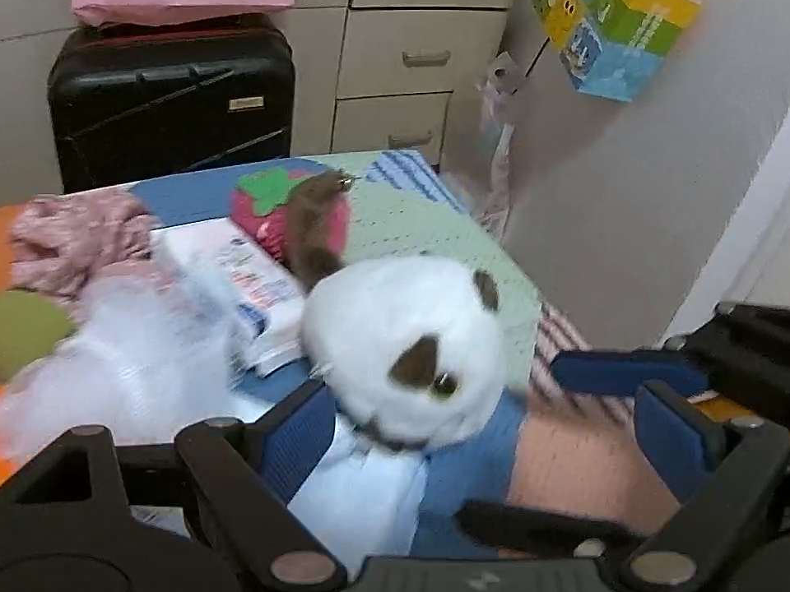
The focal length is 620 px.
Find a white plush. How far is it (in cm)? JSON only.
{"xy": [364, 316], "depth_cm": 20.6}
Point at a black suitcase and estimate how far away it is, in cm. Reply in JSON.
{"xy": [182, 97], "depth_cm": 72.3}
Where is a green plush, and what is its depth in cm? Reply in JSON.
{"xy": [17, 327], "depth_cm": 18.7}
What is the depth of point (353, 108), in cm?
116.2
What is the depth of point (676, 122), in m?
0.85
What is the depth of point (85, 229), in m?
0.24
